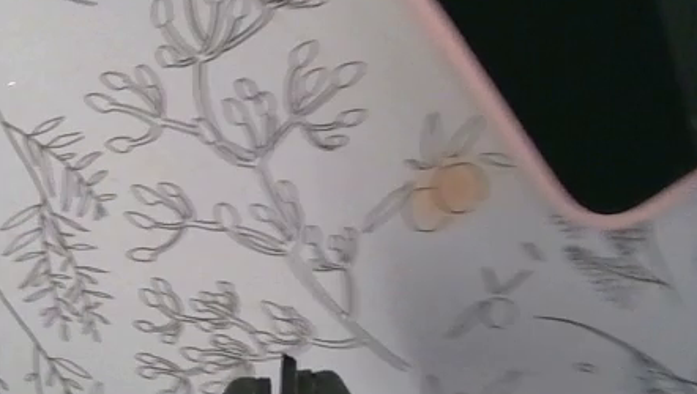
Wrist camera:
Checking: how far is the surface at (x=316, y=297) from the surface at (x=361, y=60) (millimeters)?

That's roughly 50 millimeters.

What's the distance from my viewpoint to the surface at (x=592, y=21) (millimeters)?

Depth: 132 millimeters.

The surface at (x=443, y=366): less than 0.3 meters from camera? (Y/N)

Y.

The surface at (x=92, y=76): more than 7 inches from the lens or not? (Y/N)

N.

